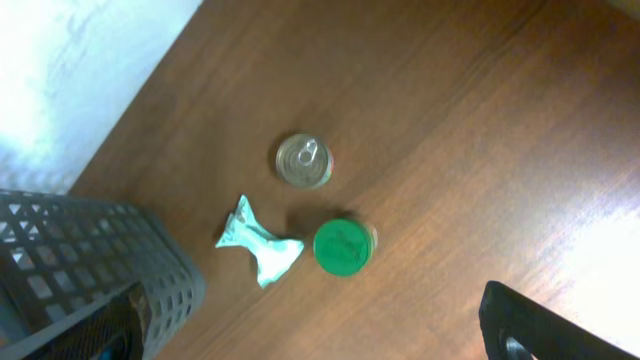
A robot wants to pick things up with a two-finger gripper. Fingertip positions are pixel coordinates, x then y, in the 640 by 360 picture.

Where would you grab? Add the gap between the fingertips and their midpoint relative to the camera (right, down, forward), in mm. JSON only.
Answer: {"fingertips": [[324, 215], [369, 271]], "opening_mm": 87, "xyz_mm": [36, 79, 402]}

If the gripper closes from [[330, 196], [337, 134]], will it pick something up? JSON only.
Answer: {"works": false, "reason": "slips"}

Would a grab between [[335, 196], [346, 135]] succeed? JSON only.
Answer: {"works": false, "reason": "slips"}

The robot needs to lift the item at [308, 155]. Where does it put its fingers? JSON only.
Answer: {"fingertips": [[301, 193], [315, 131]]}

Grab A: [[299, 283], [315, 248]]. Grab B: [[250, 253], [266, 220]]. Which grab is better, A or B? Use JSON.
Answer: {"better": "B", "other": "misses"}

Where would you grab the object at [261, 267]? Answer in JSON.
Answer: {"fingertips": [[241, 250], [280, 229]]}

